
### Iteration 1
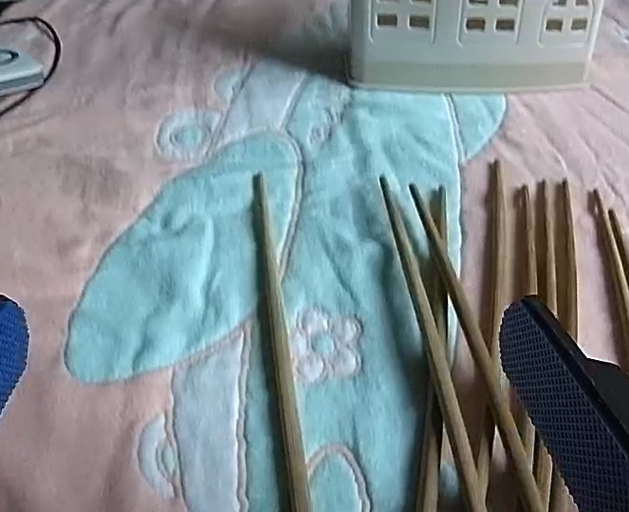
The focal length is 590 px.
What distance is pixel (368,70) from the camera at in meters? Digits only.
0.401
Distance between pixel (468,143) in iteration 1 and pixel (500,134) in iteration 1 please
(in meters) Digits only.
0.026

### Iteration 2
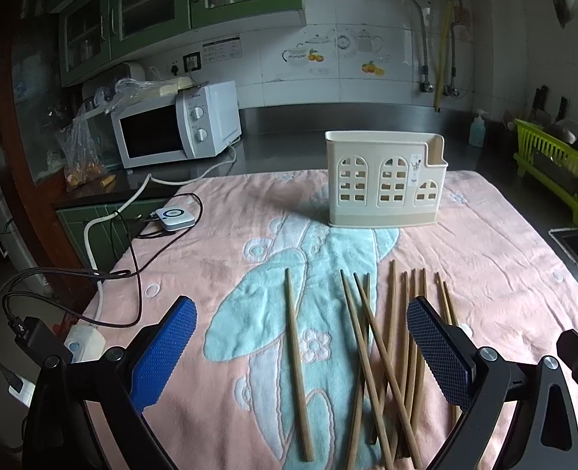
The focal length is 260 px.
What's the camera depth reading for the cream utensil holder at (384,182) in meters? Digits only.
0.365

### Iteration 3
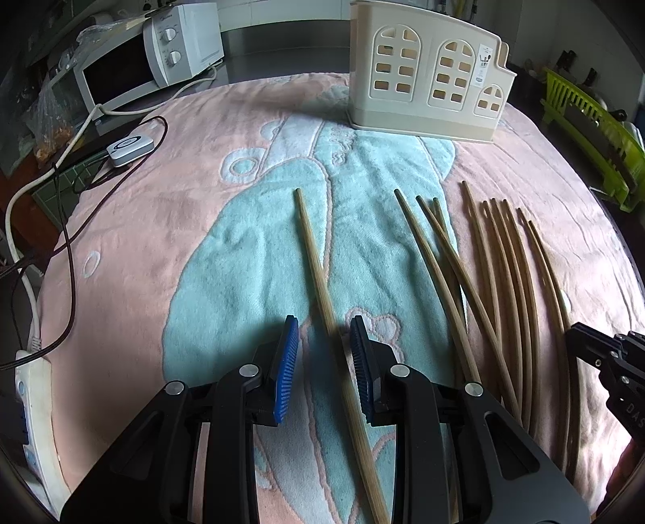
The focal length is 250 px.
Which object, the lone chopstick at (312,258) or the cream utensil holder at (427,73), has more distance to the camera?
cream utensil holder
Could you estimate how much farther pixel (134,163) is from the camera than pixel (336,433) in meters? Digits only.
0.123

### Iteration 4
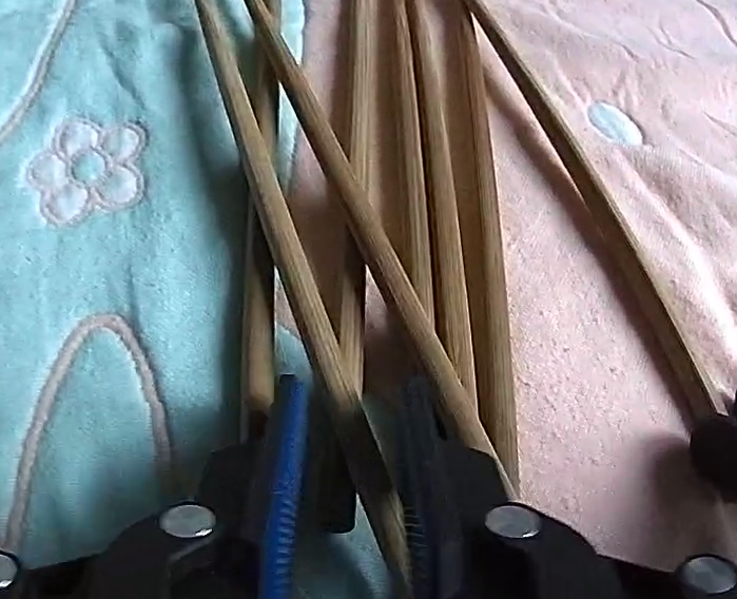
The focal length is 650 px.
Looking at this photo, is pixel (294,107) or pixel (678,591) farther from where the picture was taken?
pixel (294,107)
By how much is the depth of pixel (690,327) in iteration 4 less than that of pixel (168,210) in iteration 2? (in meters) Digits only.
0.313
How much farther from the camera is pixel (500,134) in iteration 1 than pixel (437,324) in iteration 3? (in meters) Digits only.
0.242
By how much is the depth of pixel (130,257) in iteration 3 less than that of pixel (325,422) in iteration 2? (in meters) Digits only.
0.035
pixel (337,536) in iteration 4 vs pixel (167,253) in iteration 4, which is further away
pixel (167,253) in iteration 4
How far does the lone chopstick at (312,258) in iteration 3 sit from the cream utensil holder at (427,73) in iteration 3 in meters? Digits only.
0.212
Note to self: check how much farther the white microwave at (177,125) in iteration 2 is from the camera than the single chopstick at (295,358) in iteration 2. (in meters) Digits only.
0.521
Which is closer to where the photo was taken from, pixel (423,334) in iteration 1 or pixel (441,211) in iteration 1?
pixel (423,334) in iteration 1
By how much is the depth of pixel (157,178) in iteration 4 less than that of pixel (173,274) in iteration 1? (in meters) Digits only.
0.118
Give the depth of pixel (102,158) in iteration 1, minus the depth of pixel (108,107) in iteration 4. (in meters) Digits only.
0.167
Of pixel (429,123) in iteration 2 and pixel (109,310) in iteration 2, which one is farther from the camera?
pixel (429,123) in iteration 2
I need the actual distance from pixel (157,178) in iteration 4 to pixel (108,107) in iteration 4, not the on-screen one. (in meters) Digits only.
0.037
